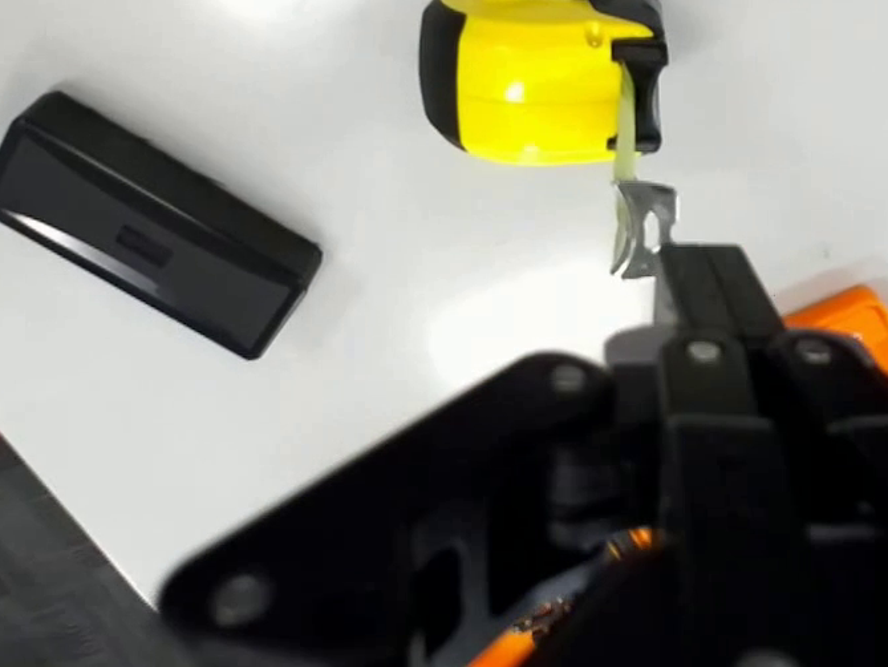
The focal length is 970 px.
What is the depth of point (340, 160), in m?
0.381
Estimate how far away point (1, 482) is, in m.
1.909
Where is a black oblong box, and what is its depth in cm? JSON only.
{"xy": [85, 188], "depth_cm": 36.0}
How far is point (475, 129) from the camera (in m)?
0.286
